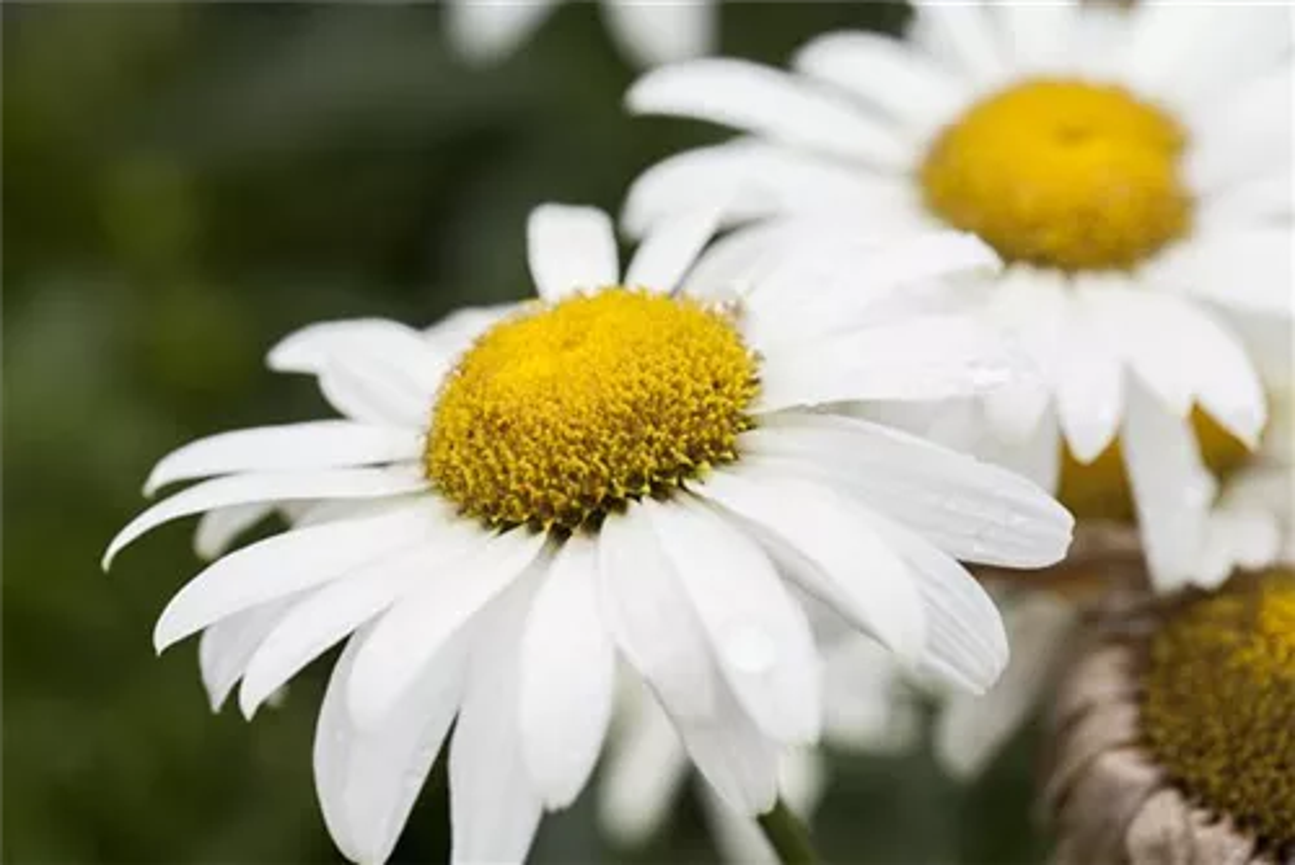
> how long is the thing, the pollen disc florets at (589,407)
2.5 cm
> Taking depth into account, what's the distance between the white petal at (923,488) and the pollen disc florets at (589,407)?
2.6 cm
